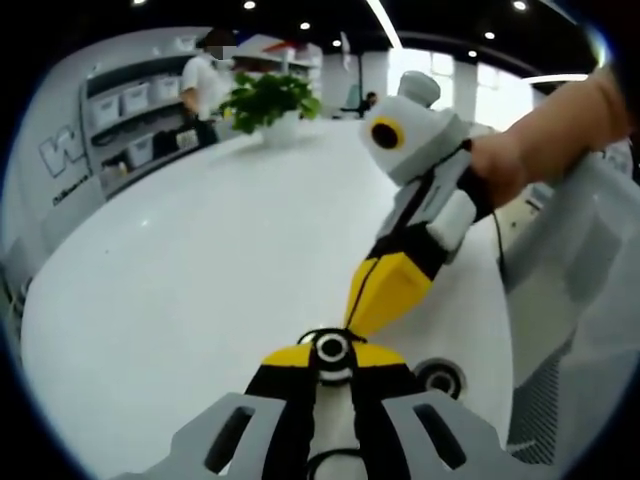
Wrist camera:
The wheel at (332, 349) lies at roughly 4.7 in from the camera.
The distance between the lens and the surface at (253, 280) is 7.7 in.
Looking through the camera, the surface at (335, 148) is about 23.8 in away.
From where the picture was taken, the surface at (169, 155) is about 58.7 in away.
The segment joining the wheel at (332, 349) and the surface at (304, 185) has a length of 12.1 in.
